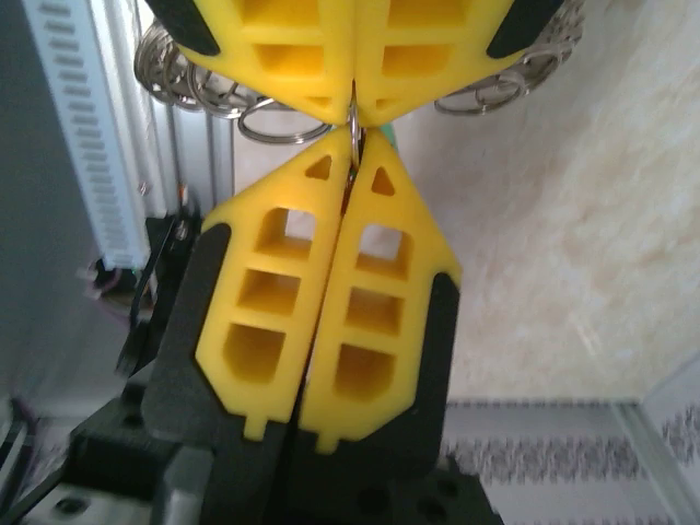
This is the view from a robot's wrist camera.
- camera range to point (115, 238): 41.4 centimetres.
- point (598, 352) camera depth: 64.0 centimetres.
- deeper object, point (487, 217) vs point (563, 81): Point (487, 217).
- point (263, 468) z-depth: 7.7 centimetres.
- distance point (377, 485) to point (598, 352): 67.2 centimetres.
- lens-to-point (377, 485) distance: 8.0 centimetres.
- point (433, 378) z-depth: 8.2 centimetres.
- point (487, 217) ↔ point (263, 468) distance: 39.8 centimetres.
